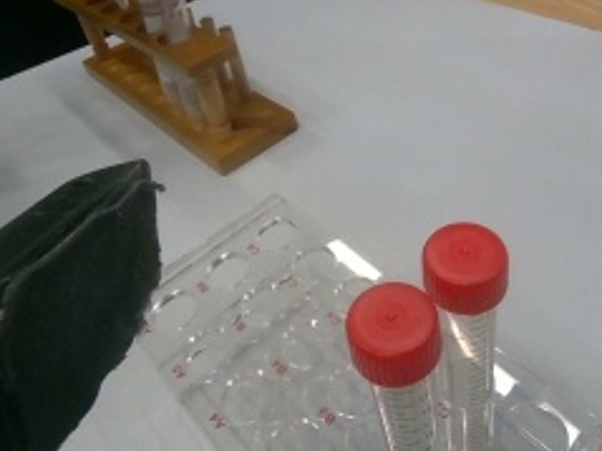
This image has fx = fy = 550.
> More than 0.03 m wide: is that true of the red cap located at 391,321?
No
